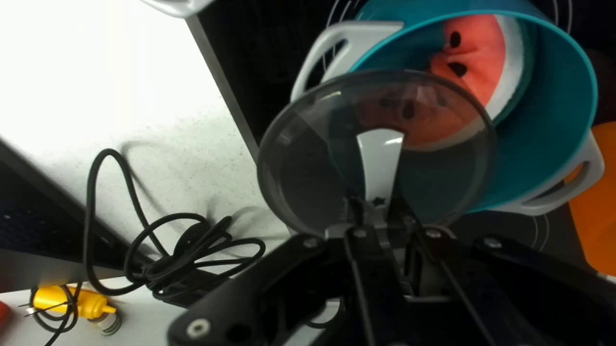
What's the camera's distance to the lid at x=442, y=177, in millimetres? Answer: 162 mm.
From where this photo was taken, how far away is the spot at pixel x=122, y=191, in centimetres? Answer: 36.1 cm.
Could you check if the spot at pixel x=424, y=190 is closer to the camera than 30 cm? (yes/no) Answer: Yes.
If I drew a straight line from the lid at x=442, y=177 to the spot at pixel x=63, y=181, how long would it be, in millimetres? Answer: 375 mm.
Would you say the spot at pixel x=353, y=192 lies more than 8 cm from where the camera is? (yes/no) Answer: Yes.
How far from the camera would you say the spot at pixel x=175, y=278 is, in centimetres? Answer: 34.8 cm.
